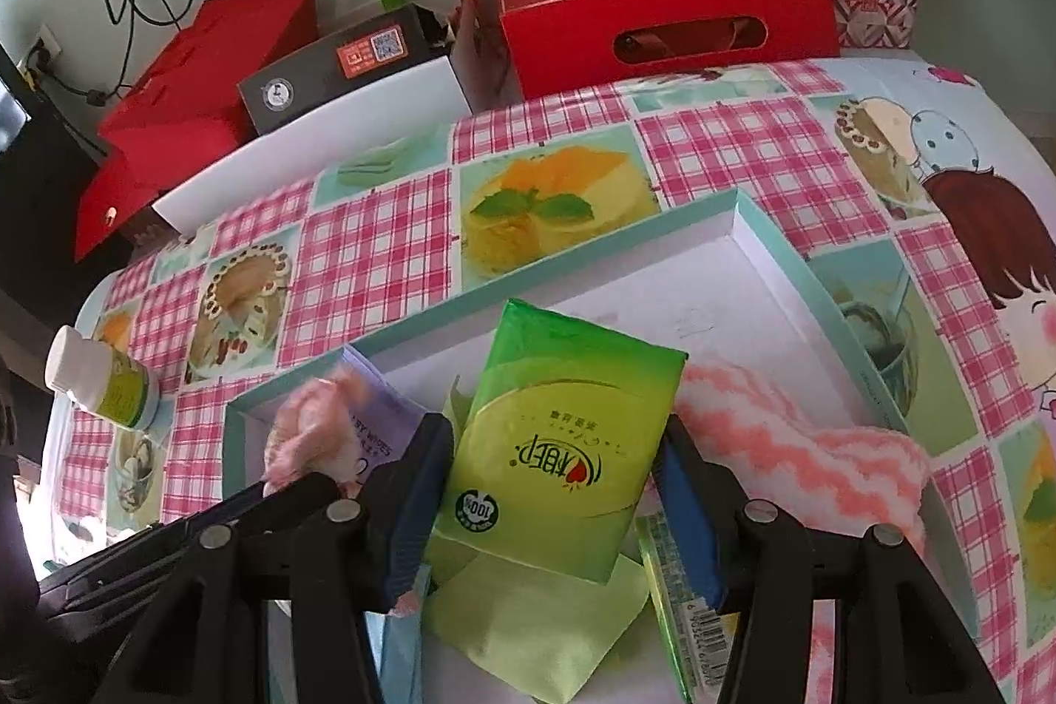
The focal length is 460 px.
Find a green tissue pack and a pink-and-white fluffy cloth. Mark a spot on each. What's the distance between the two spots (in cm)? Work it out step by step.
Green tissue pack: at (560, 441), depth ≈ 9.8 cm
Pink-and-white fluffy cloth: at (797, 464), depth ≈ 9.6 cm
Gap in the image plane ≈ 6.0 cm
Depth gap = 9.8 − 9.6 = 0.2 cm
Distance = √(gap in the image plane² + depth gap²) = √(6.0² + 0.2²) = 6.0 cm
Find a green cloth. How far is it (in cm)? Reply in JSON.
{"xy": [538, 626], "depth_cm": 13.4}
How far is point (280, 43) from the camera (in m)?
0.375
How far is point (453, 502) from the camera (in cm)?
9.5
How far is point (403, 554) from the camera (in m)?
0.073
